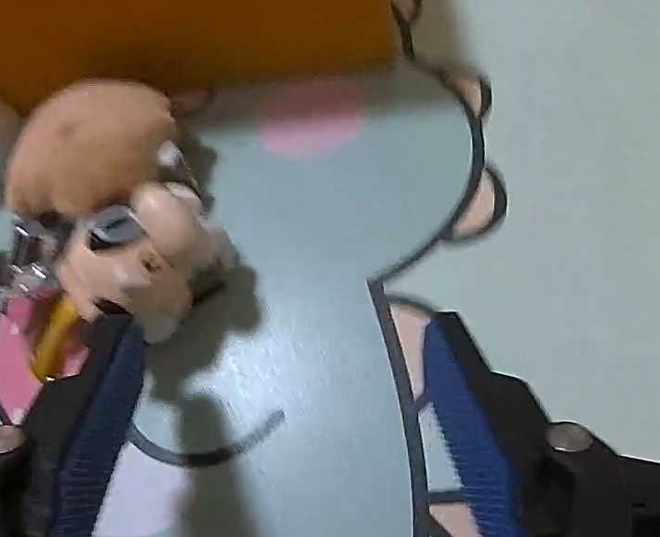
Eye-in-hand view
[request] Point to the orange box, then give the depth in millimetres.
[reply] [143, 1], 167 mm
[request] Give the pixel coordinates of a small doll.
[reply] [143, 262]
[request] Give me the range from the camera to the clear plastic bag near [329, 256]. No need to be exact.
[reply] No clear plastic bag in this image.
